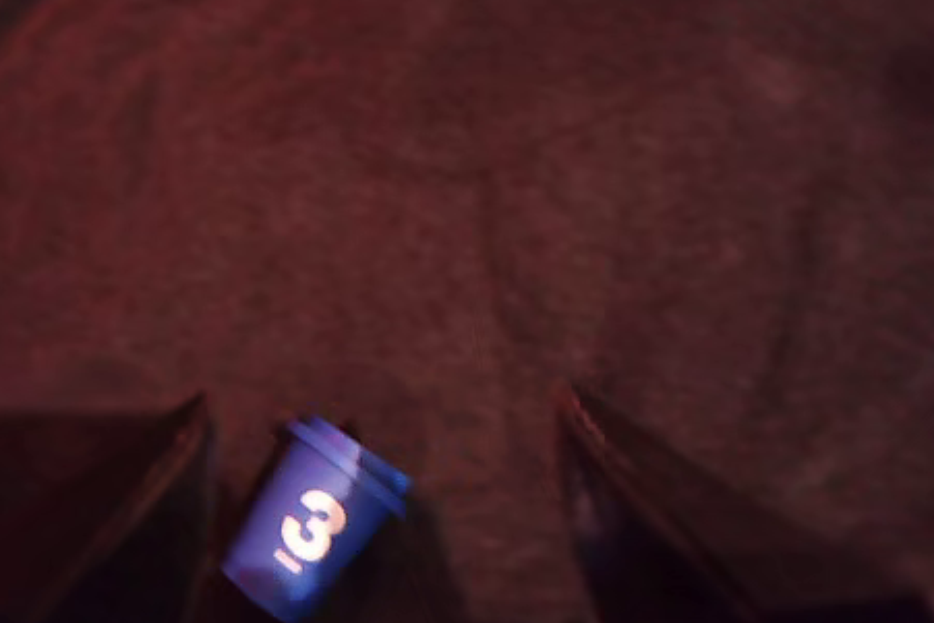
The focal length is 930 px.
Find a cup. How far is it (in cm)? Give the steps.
Position in the image: (328, 497)
Edges: (253, 602), (361, 447)
Size in pixels = √((361 − 253)² + (602 − 447)²) = 189 px
True size ≈ 4.2 cm
Distance from the camera = focal length × true size / size in pixels = 930 × 4.2 / 189 = 20.7 cm
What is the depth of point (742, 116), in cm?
28.3
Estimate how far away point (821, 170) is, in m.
0.268
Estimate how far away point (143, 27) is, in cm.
37.5
